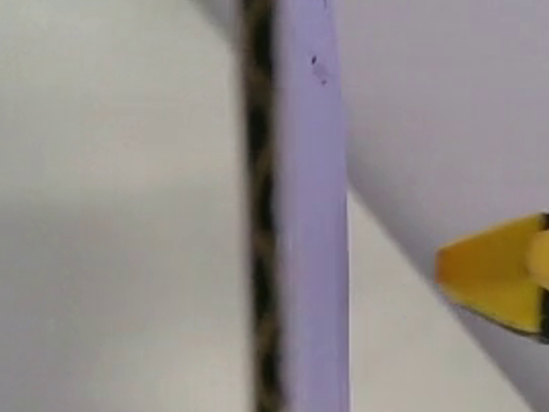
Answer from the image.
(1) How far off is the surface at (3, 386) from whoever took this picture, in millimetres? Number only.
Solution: 373
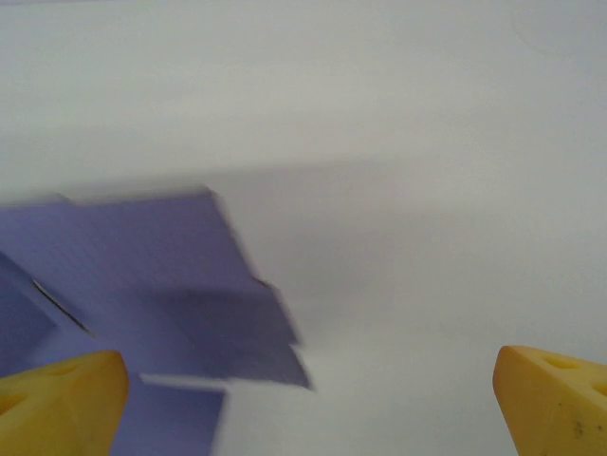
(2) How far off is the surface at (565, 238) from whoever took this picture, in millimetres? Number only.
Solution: 276
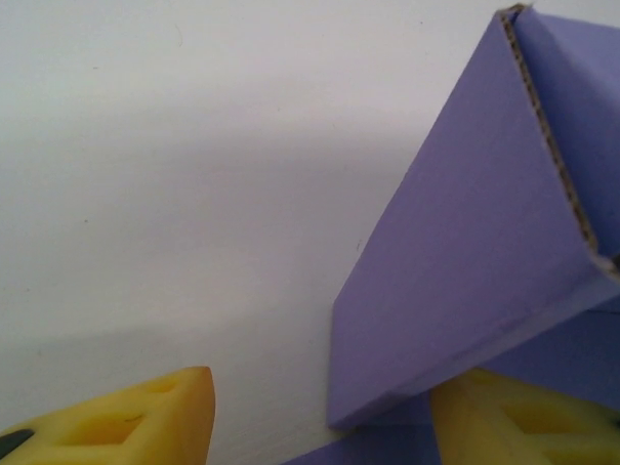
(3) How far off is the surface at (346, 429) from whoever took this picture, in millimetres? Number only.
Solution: 118
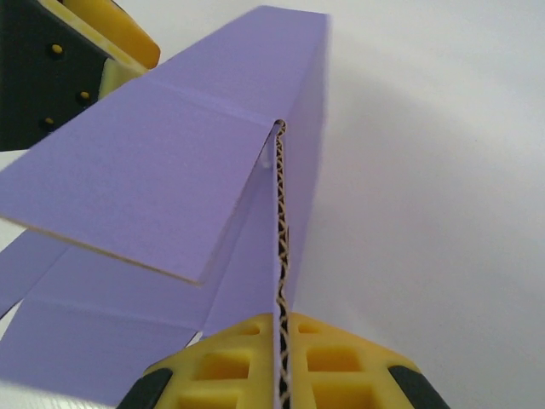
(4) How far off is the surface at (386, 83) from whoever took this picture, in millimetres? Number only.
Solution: 331
